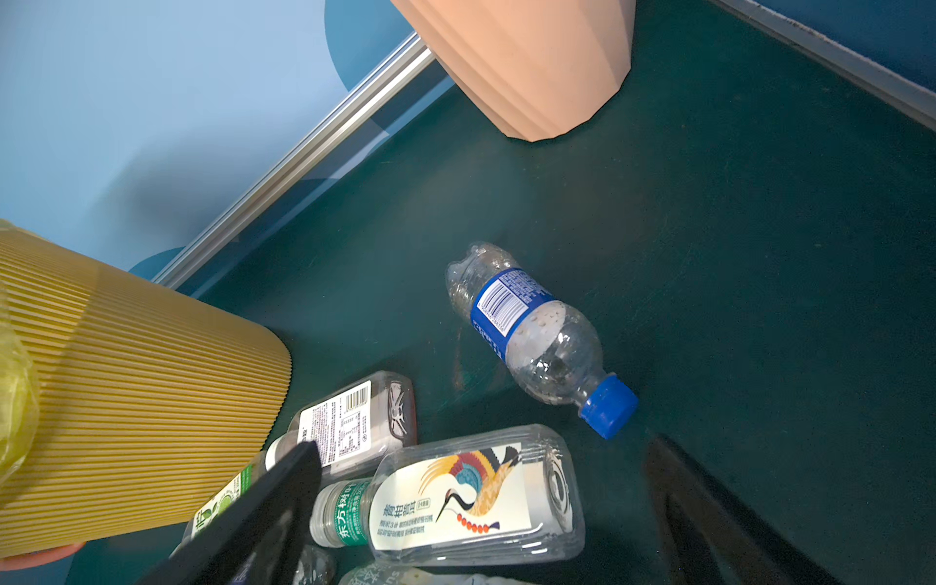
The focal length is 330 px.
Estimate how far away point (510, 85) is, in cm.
27.4
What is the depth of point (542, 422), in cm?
23.7
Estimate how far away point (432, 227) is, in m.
0.387
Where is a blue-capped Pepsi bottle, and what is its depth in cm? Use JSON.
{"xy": [537, 332], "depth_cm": 20.5}
